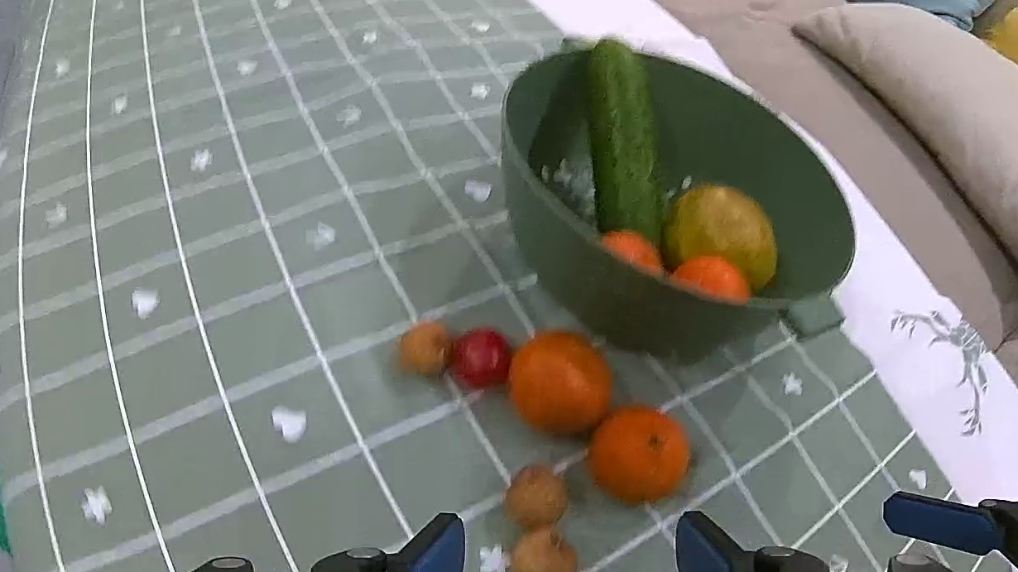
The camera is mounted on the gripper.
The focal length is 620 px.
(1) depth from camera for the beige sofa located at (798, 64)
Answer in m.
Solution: roughly 0.580 m
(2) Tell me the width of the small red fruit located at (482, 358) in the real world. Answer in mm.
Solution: roughly 26 mm
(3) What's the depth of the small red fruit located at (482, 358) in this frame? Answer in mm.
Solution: roughly 267 mm
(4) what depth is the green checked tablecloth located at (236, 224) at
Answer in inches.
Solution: roughly 11.4 in
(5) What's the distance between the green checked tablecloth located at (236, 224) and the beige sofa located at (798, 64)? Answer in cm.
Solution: roughly 58.0 cm
